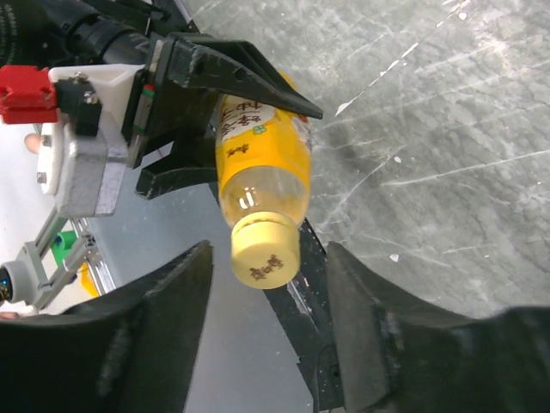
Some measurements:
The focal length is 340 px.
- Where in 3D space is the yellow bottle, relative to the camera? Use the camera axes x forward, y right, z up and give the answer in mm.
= (186, -10, 35)
